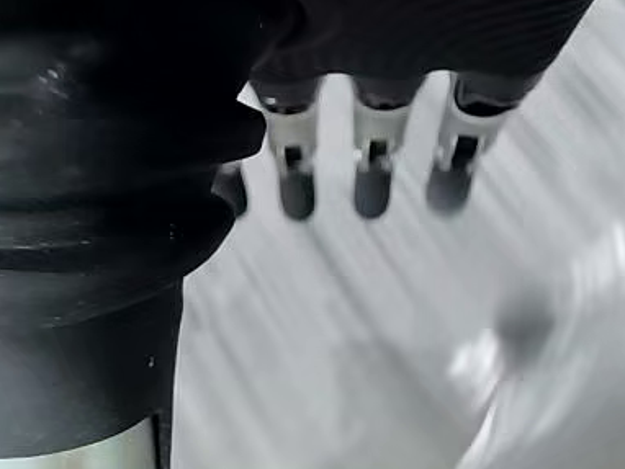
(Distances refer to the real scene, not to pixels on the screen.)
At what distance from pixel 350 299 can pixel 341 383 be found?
110 mm

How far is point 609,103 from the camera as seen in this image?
526 millimetres

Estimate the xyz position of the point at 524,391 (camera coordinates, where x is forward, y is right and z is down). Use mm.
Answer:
(557, 242, 180)

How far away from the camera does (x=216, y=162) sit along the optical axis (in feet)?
0.21

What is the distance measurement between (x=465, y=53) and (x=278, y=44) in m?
0.03

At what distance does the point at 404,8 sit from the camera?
71 mm

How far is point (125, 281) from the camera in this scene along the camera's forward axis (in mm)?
54

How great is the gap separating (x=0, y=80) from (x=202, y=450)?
73.7 cm

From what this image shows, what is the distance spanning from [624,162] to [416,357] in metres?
0.30

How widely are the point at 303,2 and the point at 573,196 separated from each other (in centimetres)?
55.0

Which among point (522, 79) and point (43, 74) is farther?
point (522, 79)

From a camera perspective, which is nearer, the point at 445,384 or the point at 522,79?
the point at 522,79

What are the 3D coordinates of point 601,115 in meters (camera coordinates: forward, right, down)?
(0.528, 0.299, -0.122)

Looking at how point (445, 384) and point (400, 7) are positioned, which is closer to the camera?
point (400, 7)

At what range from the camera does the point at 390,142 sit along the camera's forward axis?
168mm

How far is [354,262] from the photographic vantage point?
0.61 m

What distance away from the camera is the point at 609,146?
0.53 meters

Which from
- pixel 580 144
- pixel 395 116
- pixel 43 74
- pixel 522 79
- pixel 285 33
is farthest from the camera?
pixel 580 144

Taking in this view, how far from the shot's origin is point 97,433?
0.06 metres

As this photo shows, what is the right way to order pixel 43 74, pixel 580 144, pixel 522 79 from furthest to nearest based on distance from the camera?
pixel 580 144 > pixel 522 79 > pixel 43 74

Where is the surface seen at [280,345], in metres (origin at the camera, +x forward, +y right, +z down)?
(0.650, -0.043, 0.150)

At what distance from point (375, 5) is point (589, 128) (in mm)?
547

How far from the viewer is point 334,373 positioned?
2.052 ft
